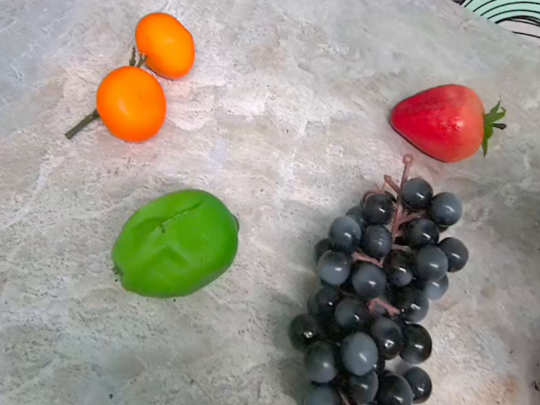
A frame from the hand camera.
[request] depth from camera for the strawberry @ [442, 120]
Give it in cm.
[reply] 35.9 cm.
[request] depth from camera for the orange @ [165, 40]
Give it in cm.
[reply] 31.3 cm.
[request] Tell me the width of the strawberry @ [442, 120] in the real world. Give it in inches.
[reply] 2.9 in.
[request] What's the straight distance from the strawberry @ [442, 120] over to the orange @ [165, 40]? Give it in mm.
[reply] 213 mm.
